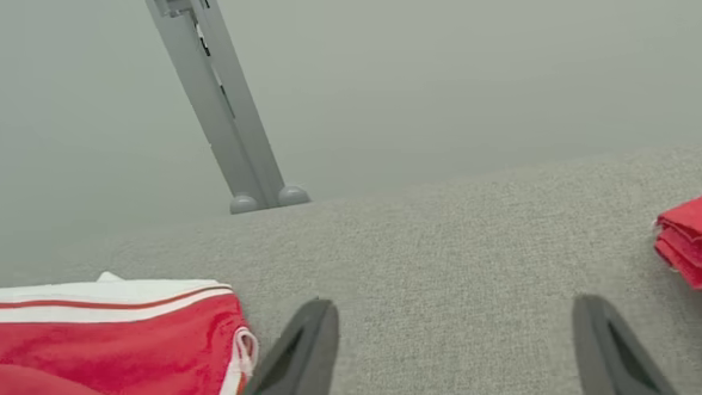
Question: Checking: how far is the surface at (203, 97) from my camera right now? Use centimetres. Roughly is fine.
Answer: 76

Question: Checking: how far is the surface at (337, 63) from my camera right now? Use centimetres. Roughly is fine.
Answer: 72

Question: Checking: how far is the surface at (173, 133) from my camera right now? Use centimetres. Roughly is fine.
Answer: 78

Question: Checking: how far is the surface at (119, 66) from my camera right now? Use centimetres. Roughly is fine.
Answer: 75

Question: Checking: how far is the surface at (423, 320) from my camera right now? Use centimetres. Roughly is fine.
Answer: 27

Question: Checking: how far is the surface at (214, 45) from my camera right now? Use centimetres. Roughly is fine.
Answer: 73

